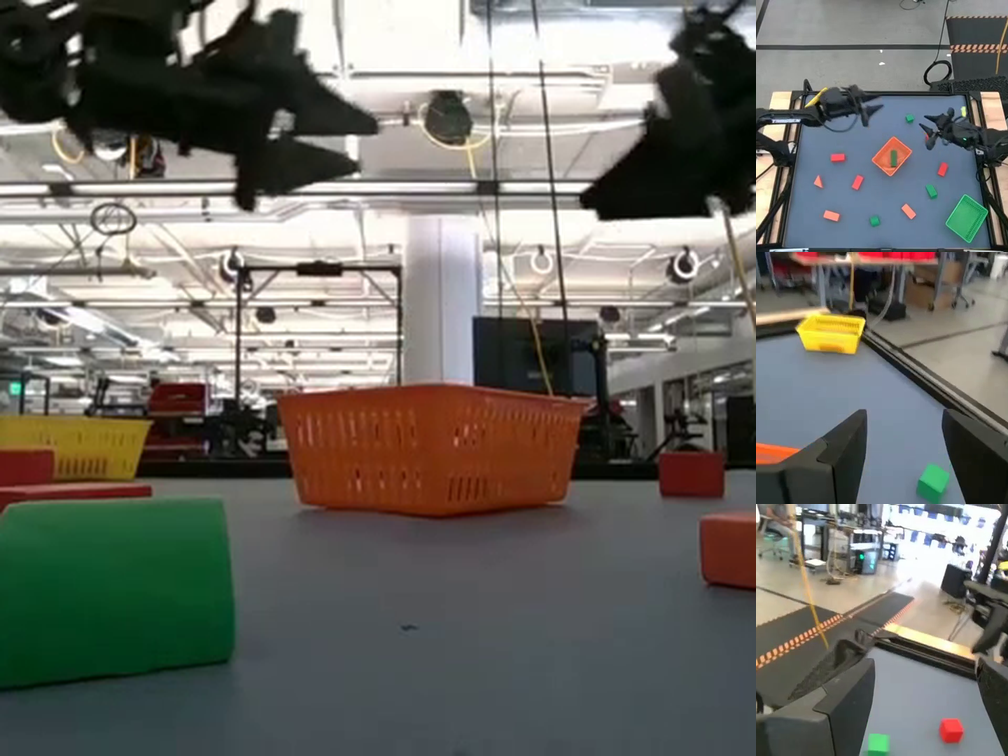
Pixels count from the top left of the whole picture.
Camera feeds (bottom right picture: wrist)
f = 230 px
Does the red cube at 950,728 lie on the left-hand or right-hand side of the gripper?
right
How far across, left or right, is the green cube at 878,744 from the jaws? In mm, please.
left by 47 mm
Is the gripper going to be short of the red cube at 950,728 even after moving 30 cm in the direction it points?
no
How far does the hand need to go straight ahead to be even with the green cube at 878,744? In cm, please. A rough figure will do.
about 16 cm
